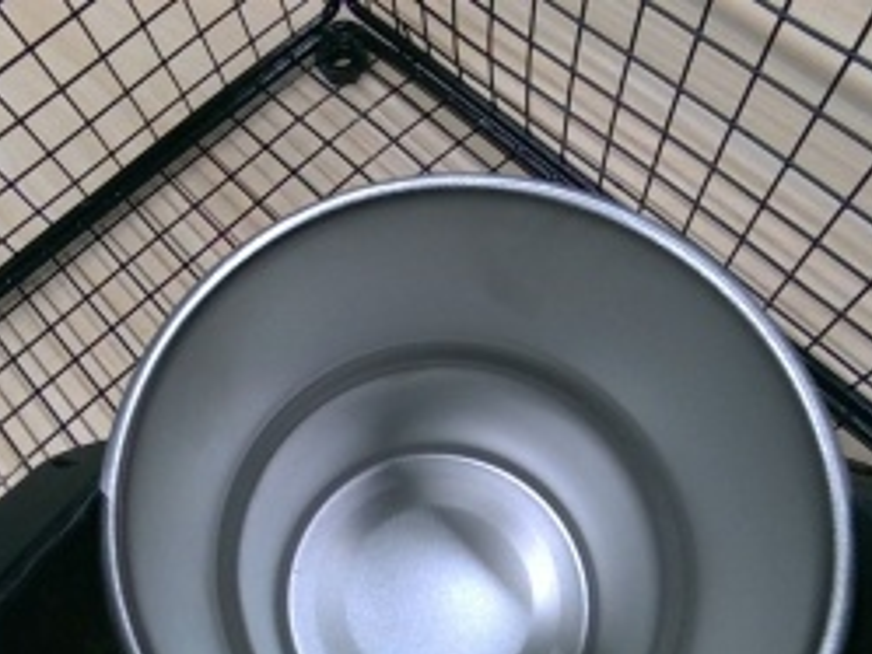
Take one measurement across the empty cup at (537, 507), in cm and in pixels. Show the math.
True size ≈ 7.3 cm
Edges: (106, 507), (845, 507)
Apparent size = 845 - 106 = 739 px
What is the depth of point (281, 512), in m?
0.11
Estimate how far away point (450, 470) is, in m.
0.11
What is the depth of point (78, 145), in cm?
22.9
